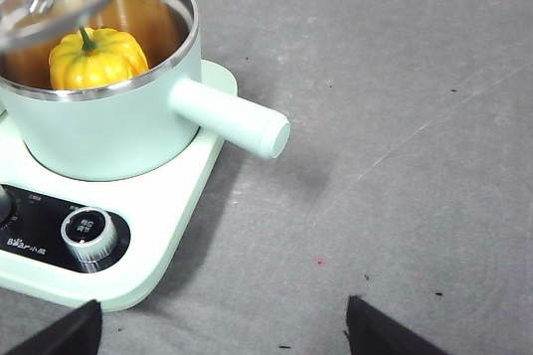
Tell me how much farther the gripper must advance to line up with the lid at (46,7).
approximately 295 mm
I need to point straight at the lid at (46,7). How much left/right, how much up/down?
143 mm to the left and 89 mm up
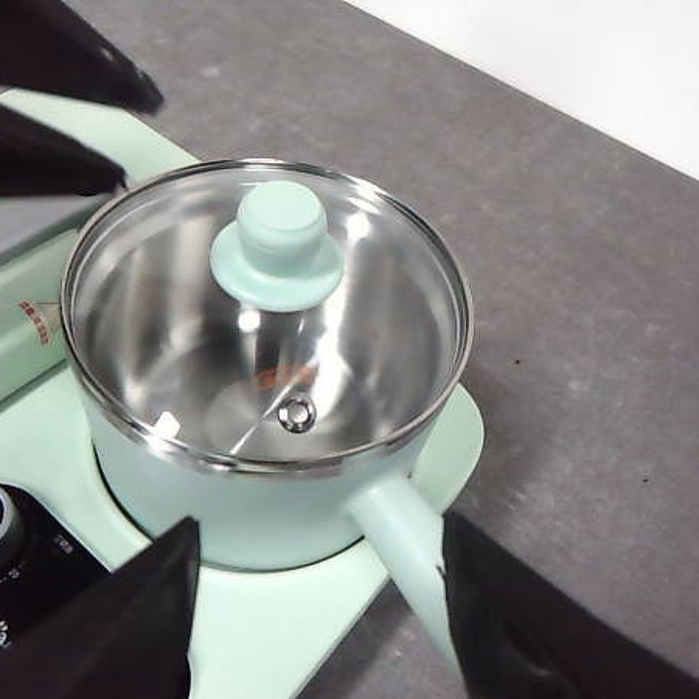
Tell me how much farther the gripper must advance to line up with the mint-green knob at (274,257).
approximately 136 mm
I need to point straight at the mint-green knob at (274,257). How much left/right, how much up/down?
17 mm to the left and 21 mm up
